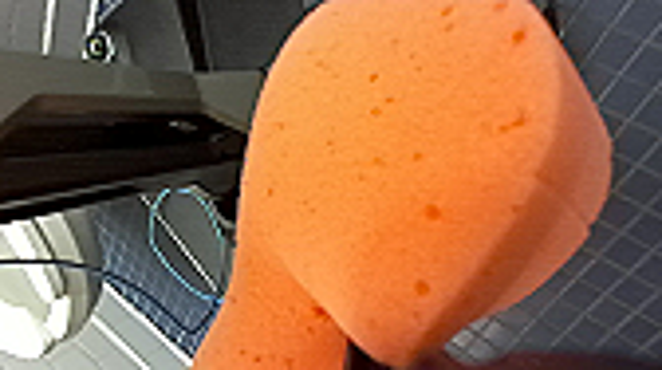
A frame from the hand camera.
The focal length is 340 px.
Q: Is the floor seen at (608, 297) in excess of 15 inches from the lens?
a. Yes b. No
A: a
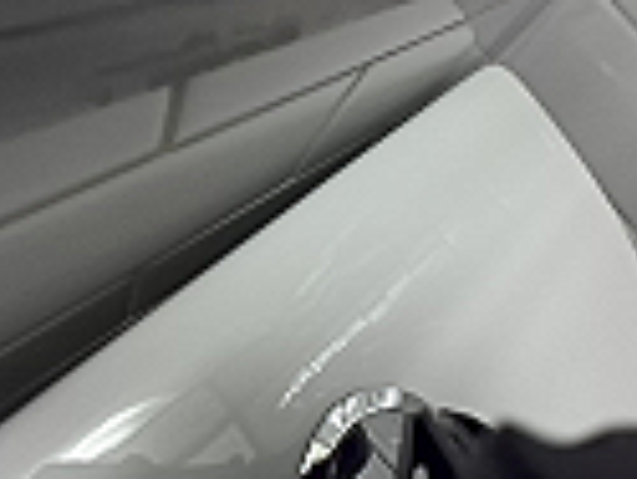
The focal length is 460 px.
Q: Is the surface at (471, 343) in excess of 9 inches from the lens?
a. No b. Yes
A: a
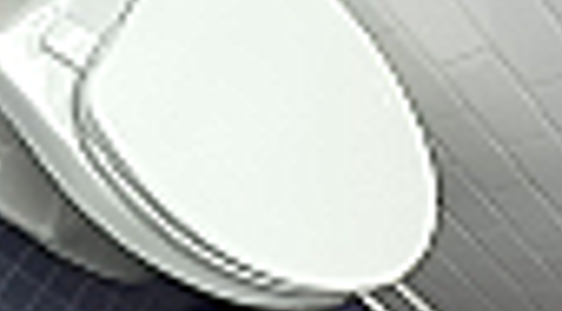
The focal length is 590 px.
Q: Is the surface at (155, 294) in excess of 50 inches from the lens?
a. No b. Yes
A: a
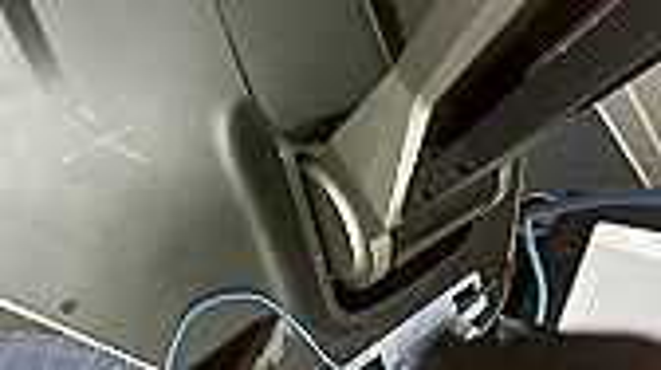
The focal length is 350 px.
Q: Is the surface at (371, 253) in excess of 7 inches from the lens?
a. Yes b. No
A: a
